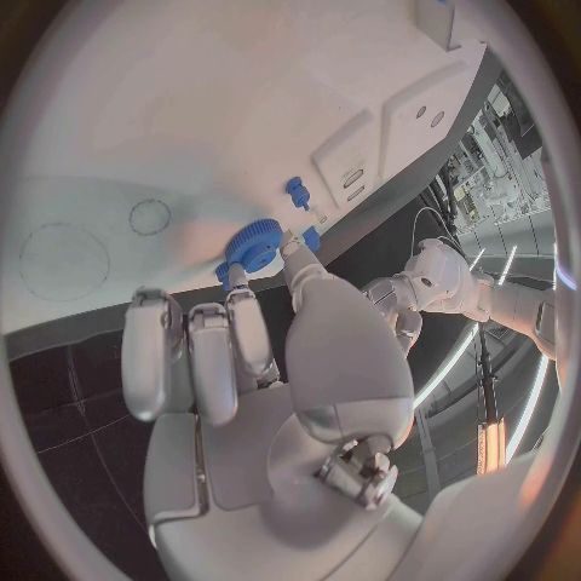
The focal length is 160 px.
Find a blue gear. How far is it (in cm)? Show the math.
Location: (254, 247)
Opposite edges: (233, 263), (280, 227)
Span in the image = sqrt((280 - 233)**2 + (263 - 227)**2) = 59 px
Real span ~ 5.1 cm
Depth = focal length * real span / span in the image = 160 * 5.1 / 59 = 13.8 cm
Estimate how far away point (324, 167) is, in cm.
10.8
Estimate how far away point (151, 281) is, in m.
0.111
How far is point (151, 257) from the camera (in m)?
0.091
